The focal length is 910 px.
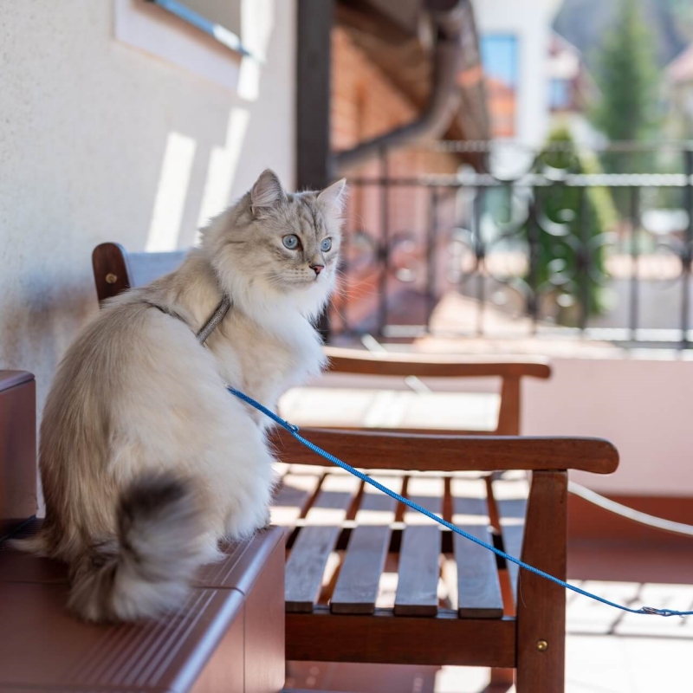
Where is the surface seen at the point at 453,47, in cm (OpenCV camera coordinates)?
(71, -200, 607)

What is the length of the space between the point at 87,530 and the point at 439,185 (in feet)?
11.7

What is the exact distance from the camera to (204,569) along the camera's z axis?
4.83ft

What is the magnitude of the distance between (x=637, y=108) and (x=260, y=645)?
136 ft

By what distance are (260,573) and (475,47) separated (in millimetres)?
6786

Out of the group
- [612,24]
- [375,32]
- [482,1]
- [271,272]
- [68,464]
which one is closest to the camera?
[68,464]

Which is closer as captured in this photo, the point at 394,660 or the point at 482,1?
the point at 394,660

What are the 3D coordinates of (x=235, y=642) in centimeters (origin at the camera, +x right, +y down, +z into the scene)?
(-16, 43, 133)

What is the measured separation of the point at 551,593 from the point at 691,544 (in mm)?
2457

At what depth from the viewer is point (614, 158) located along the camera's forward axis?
3300 cm

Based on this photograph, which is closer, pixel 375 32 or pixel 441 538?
pixel 441 538

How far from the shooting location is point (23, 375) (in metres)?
1.74

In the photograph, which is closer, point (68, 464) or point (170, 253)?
point (68, 464)

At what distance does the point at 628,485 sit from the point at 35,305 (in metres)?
3.04

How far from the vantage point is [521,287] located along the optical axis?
5773 mm

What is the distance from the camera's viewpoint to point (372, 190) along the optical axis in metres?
9.27

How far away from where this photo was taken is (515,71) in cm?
2922

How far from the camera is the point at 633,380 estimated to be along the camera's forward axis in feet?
13.9

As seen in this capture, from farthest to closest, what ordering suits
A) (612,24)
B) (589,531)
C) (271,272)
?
(612,24)
(589,531)
(271,272)

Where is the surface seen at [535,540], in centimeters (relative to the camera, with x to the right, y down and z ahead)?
(40, 41, 191)

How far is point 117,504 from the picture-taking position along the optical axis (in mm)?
1338

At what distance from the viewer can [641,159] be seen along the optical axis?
37.6 m

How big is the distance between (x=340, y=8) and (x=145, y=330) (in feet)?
13.9
